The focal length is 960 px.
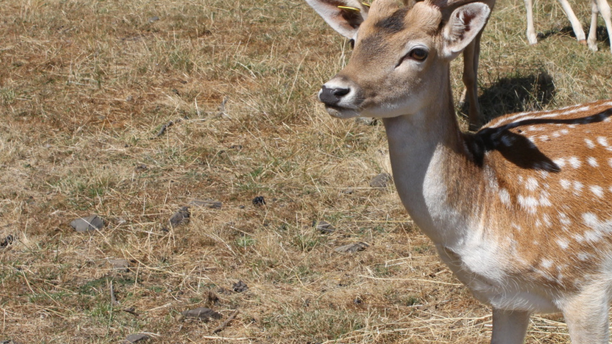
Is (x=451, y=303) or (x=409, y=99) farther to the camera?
(x=451, y=303)

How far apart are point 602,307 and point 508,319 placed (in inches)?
14.3

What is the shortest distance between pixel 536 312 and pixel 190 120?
12.8 ft

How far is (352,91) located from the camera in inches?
116

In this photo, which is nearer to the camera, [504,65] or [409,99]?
[409,99]

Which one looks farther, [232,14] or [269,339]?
[232,14]

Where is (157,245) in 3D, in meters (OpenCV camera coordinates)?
(-0.79, 0.39, 5.32)

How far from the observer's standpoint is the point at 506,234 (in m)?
3.14

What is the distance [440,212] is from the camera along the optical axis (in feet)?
10.1

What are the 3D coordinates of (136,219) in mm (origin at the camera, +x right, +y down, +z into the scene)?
(-951, 266, 5588)

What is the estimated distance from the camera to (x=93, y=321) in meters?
4.68

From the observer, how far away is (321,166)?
19.8 ft

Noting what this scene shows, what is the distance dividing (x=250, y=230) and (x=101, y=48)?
3267 mm

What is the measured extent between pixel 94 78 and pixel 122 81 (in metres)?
0.23

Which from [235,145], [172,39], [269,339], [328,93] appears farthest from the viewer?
[172,39]

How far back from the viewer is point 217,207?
5.68m

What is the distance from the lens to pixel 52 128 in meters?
6.77

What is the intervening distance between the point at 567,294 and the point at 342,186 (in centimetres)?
279

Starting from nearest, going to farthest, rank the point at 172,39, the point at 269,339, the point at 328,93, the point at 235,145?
the point at 328,93 → the point at 269,339 → the point at 235,145 → the point at 172,39

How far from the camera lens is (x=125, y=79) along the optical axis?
294 inches

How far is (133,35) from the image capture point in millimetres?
8474

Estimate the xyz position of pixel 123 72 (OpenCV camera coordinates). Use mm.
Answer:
(-1394, -774, 7553)

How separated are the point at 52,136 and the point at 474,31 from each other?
4.19 metres
